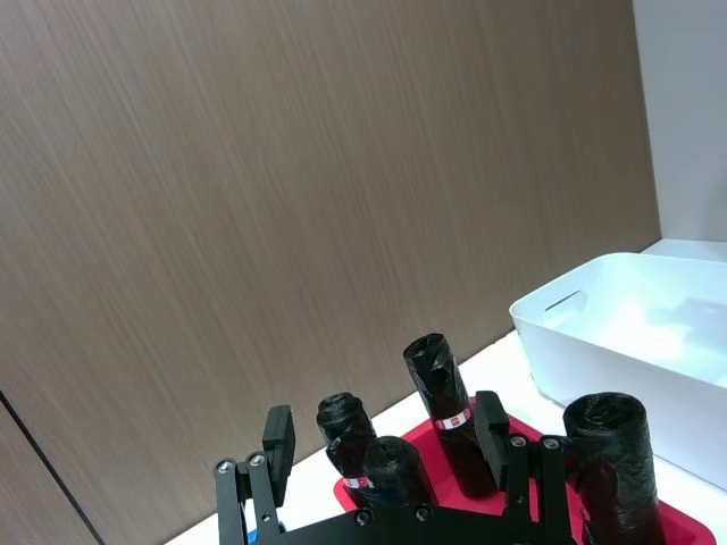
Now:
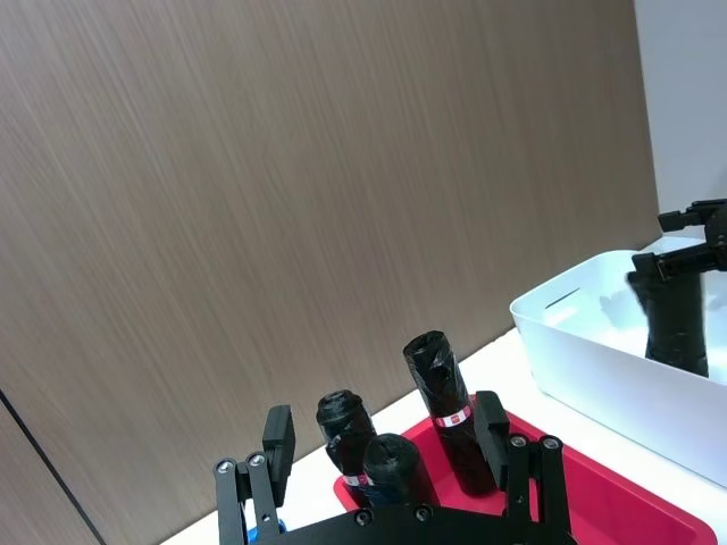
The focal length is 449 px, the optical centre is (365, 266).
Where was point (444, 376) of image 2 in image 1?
[444, 378]
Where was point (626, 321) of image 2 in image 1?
[625, 324]
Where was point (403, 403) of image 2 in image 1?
[403, 405]
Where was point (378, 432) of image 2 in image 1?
[379, 434]
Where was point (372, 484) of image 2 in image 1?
[372, 486]
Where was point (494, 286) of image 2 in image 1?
[494, 288]
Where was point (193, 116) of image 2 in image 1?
[194, 119]
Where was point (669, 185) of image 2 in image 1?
[668, 190]
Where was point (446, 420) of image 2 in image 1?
[447, 423]
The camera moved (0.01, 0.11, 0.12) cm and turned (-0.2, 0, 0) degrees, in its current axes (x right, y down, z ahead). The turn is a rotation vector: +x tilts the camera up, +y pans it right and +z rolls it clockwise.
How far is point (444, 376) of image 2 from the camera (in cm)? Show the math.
Same point in image 1: (444, 378)
Lens distortion: small
Without the rotation = (444, 378) rotated by (0.2, 0, 0) degrees = (444, 376)
Shift in x = 444 - 444 = 0 px, too small to triangulate
Estimated depth ≈ 39.8 cm
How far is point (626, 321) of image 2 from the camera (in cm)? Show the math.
Same point in image 1: (625, 324)
Lens distortion: small
Without the rotation = (625, 324) rotated by (0.2, 0, 0) degrees = (625, 322)
Shift in x = 625 - 626 = -1 px, too small to triangulate
Estimated depth ≈ 59.9 cm
